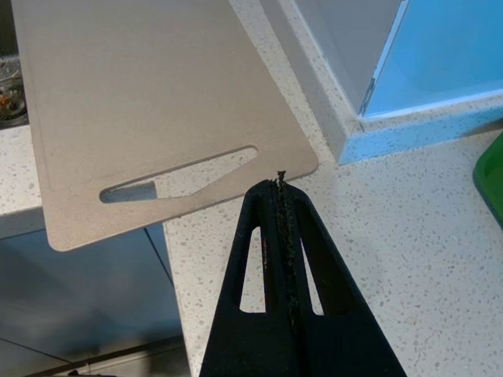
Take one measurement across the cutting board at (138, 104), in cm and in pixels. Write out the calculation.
Physical size ≈ 25.4 cm
Edges: (30, 122), (274, 83)
Size in pixels = sqrt((274 - 30)^2 + (122 - 83)^2) = 247 px
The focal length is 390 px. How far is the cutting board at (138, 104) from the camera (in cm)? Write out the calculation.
Distance = focal length * physical size / size in pixels = 390 * 25.4 / 247 = 40.1 cm
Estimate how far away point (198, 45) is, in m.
0.438
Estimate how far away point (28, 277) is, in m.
0.502
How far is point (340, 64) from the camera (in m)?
0.338
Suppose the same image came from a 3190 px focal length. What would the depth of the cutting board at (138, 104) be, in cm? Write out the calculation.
Distance = focal length * physical size / size in pixels = 3190 * 25.4 / 247 = 328.0 cm
